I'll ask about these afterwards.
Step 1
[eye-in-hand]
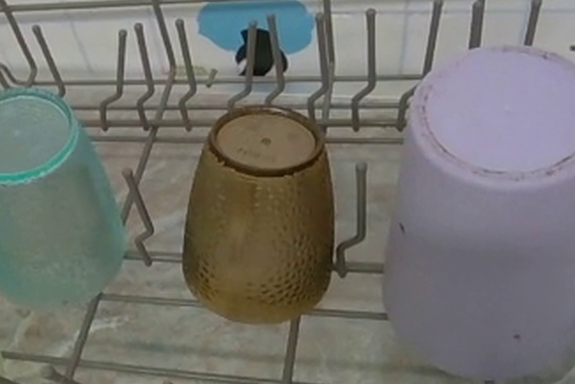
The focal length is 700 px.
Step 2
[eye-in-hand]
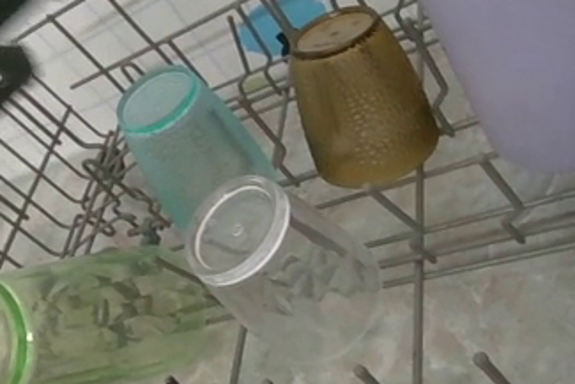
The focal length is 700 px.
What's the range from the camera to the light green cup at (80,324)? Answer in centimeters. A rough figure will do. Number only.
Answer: 36
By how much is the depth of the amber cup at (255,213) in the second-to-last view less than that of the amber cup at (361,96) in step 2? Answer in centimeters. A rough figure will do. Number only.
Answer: 7
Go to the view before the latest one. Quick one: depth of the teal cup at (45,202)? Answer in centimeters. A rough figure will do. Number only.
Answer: 30
